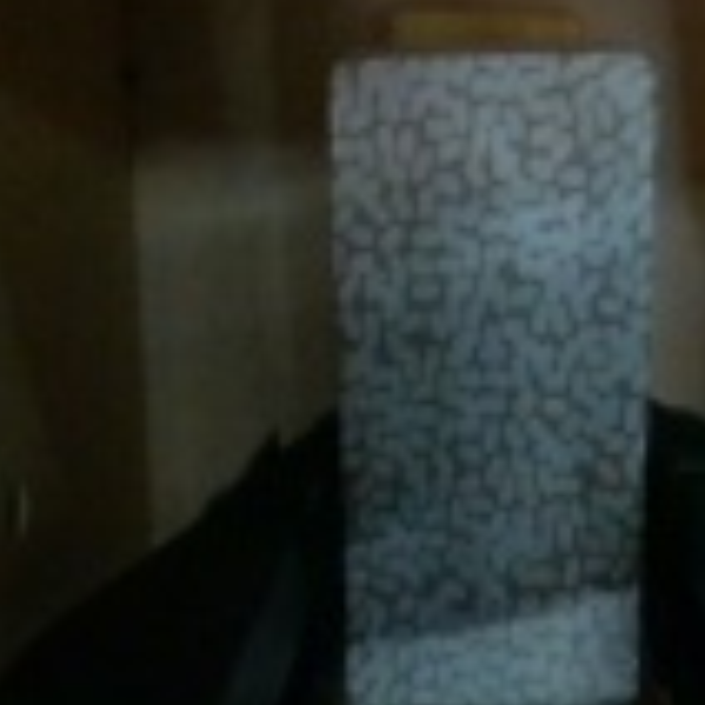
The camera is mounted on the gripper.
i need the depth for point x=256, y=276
0.154 m or so.
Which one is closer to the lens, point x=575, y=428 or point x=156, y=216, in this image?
Point x=575, y=428 is nearer.
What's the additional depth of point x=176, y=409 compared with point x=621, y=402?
Estimated 0.048 m.
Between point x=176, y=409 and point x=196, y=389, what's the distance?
Close to 0.004 m.
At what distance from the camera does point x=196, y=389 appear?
Close to 0.158 m.
